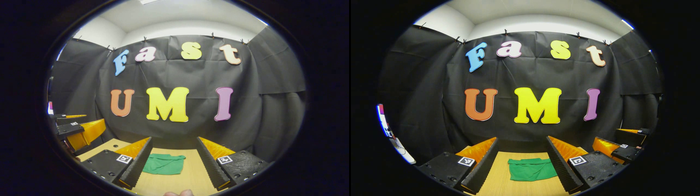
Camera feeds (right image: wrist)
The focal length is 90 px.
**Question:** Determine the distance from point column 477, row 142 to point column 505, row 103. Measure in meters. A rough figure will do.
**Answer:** The straight-line distance between point column 477, row 142 and point column 505, row 103 is 0.49 meters.

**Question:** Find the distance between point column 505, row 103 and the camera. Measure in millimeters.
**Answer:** The estimated depth of point column 505, row 103 from the camera is 575 millimeters.

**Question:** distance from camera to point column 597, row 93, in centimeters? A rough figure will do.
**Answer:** Relative to the camera, point column 597, row 93 sits at a depth of 51 centimeters.

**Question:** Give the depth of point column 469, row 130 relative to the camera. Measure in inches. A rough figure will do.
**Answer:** In camera coordinates, point column 469, row 130 has a depth of 23 inches.

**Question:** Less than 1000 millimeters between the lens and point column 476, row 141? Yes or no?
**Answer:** Yes.

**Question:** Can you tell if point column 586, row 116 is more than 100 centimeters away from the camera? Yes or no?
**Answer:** No.

